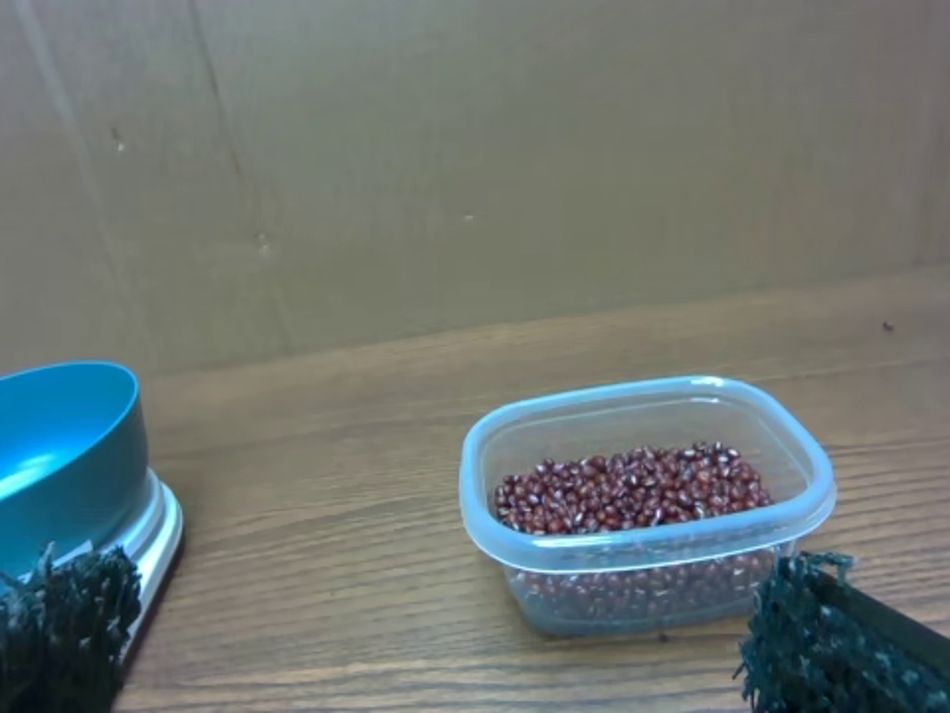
**Would the gripper still be short of the white scale at (151,533) after advancing 10 centimetres in the direction it points? Answer in JSON.**
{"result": true}

**Would the gripper still be short of the blue bowl at (18,464) after advancing 18 centimetres in the direction it points? Answer in JSON.**
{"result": true}

**For the blue bowl at (18,464), what's the left/right correction for the gripper in centimeters? Answer in JSON. Use signs: + is right.**
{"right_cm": -28.5}

**For the white scale at (151,533), what's the left/right correction for the gripper in centimeters? Answer in JSON. Count right as positive.**
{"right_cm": -17.5}

